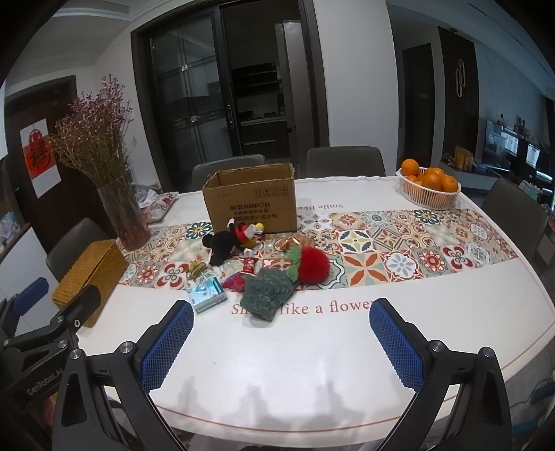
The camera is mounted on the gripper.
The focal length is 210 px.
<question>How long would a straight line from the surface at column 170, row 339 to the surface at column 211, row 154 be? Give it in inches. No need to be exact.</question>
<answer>76 in</answer>
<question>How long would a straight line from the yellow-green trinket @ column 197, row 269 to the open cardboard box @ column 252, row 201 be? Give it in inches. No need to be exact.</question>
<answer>8 in</answer>
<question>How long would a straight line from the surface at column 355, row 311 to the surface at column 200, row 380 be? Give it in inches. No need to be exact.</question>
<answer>12 in</answer>
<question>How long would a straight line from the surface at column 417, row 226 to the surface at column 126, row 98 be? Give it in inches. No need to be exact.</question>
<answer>91 in</answer>
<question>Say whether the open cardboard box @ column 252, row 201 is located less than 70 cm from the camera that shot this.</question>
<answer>Yes</answer>
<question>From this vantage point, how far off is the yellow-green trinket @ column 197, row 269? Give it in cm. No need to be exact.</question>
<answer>47 cm</answer>
